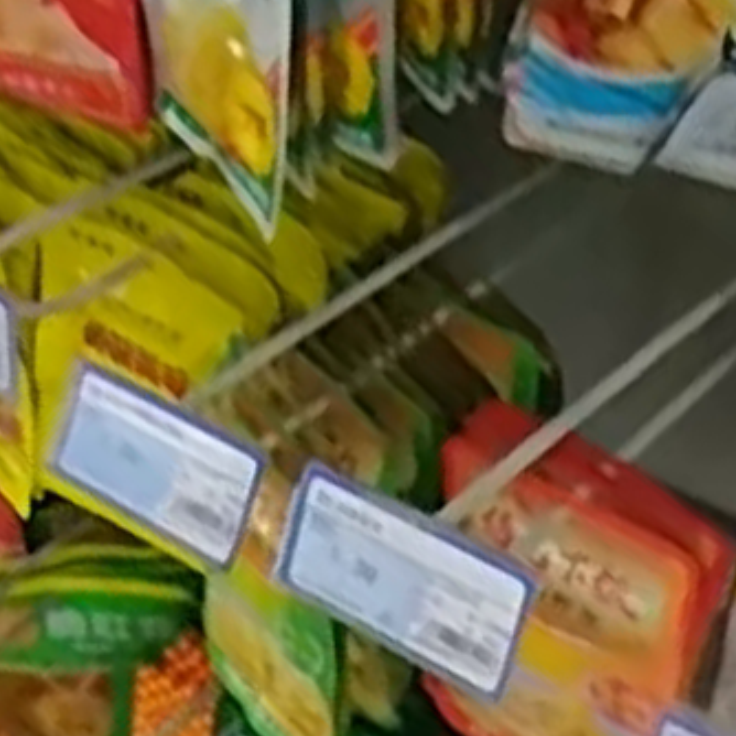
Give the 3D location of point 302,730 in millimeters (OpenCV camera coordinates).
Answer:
(-26, 142, 651)

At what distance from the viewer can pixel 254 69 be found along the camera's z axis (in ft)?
1.623

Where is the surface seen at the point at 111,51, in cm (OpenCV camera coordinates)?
(-8.9, -11.0, 57.3)

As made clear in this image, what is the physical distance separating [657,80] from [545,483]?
0.144m

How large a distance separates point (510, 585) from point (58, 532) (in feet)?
1.675

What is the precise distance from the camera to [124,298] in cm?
69.1

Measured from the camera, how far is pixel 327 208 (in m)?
0.729

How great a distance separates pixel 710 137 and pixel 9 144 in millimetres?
385

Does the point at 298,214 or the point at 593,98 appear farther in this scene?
the point at 298,214

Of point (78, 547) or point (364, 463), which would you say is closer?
point (364, 463)

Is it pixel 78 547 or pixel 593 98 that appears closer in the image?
pixel 593 98

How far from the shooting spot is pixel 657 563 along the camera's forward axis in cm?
56.6

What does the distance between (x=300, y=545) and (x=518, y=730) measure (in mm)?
187

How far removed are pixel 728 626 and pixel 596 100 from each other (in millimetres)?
185

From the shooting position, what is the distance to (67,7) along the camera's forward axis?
57.3 centimetres

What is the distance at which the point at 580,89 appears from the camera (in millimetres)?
564

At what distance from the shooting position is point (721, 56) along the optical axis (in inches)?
20.98

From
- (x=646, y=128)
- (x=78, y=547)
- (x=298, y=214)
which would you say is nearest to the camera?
(x=646, y=128)

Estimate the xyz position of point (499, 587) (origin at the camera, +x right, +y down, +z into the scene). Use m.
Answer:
(0.037, 0.062, 0.470)

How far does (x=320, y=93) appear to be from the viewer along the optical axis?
53.0cm

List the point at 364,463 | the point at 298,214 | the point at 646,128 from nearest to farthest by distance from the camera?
the point at 646,128 < the point at 364,463 < the point at 298,214

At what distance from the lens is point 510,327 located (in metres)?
0.699

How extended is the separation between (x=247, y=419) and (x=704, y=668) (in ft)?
0.659
